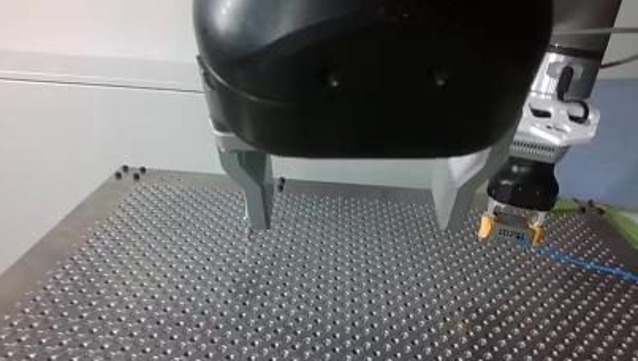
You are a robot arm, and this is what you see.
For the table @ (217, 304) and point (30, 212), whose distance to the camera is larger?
point (30, 212)
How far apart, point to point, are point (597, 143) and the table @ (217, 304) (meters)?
roughly 0.860 m
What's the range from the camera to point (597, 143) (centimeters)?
roughly 99.6 cm
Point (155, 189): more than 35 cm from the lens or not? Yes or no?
yes
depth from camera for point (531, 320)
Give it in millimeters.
roughly 528 mm
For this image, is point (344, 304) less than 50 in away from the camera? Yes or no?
yes
